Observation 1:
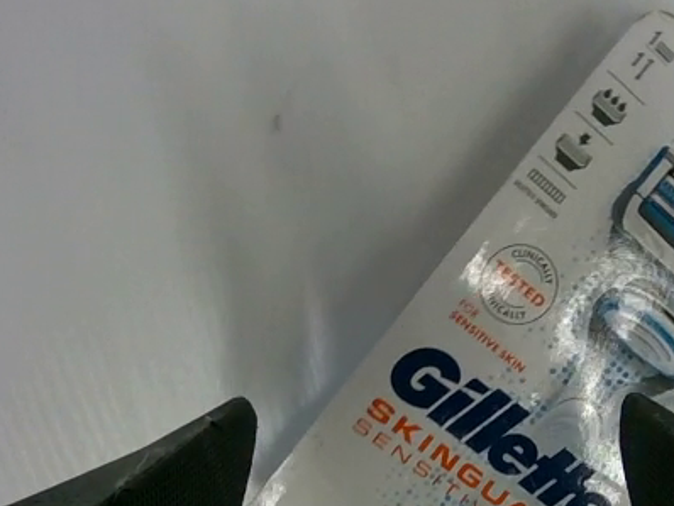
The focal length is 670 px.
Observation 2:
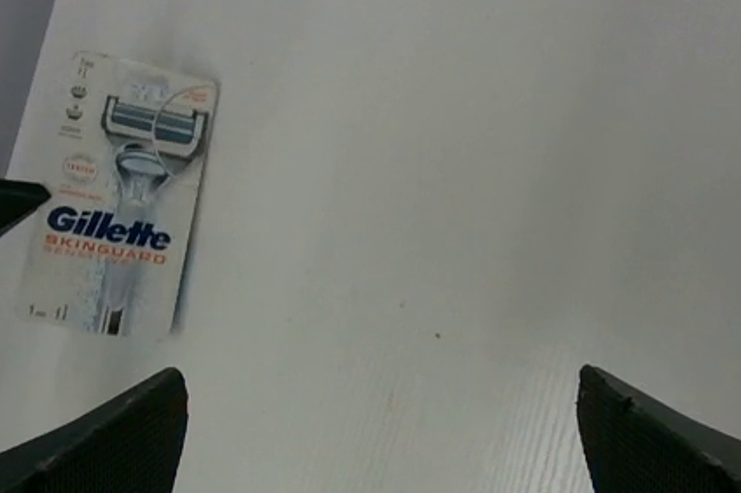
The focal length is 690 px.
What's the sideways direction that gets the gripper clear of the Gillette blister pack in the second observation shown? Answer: Right.
